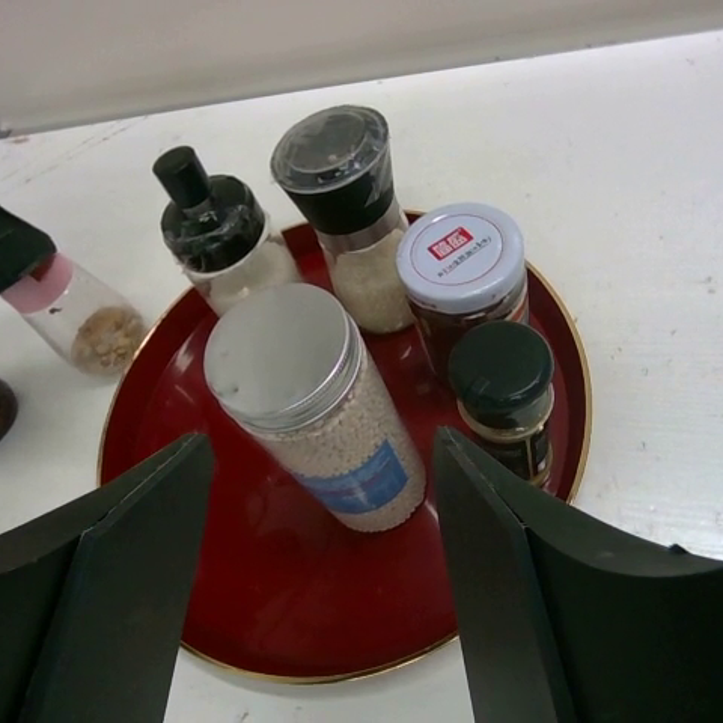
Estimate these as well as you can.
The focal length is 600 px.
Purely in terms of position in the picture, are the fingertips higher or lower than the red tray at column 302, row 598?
Higher.
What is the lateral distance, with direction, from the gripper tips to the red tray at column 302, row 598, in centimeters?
Left by 1.5cm.
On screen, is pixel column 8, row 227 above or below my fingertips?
Above.
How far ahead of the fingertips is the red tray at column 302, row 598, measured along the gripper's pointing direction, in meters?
Approximately 0.028m.
